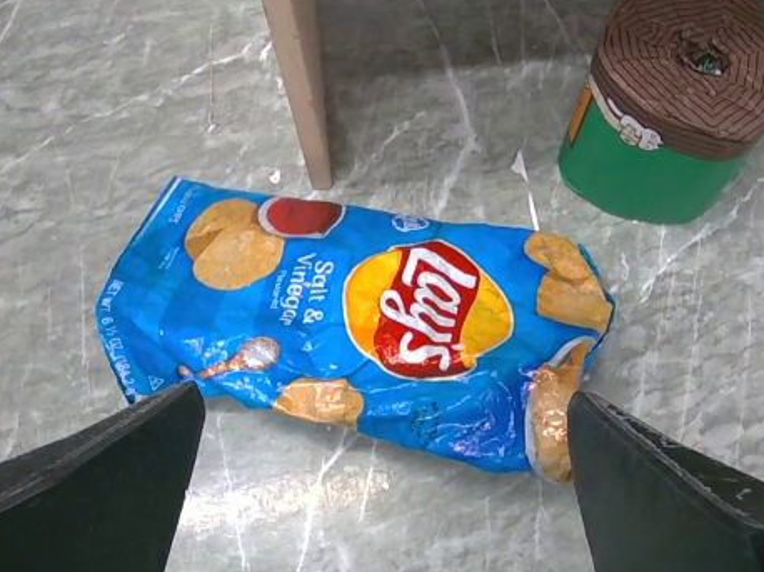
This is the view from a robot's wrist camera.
> How far does the camera sit from the blue chip bag near (x=446, y=339) (centimetres)?
35.2 cm
> Need to know how long the blue chip bag near (x=446, y=339) is before moving on. Give it in centimetres.
27.8 cm
